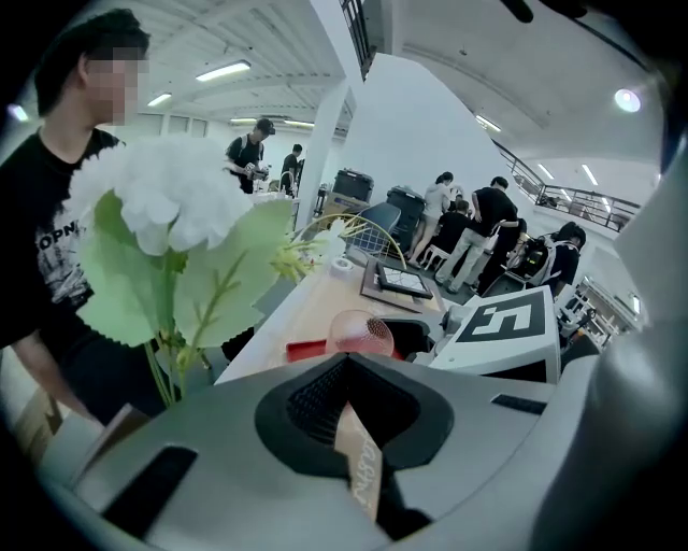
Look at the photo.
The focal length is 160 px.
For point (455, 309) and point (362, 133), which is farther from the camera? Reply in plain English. Point (362, 133) is deeper.
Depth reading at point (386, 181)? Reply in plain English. Around 245.4 cm.
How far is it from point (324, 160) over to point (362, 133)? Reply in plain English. My estimate is 100.7 cm.
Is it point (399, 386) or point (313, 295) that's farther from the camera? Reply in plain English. It would be point (313, 295).
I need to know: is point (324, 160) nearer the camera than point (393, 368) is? no
